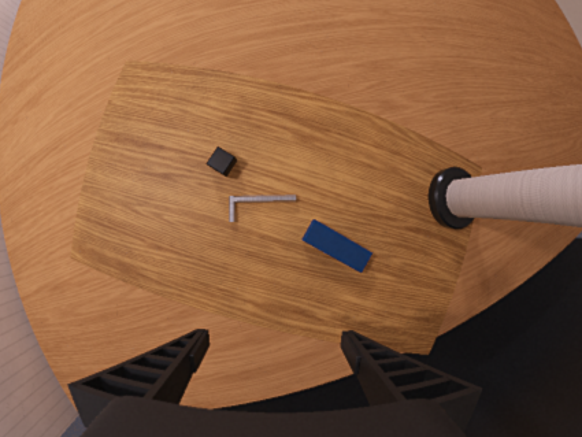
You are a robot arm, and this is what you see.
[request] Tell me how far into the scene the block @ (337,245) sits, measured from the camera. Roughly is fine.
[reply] About 31 cm from the camera.
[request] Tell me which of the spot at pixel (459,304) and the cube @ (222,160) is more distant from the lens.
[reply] The spot at pixel (459,304) sits farther back.
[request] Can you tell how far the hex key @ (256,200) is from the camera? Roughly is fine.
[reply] It's roughly 31 cm from the lens.
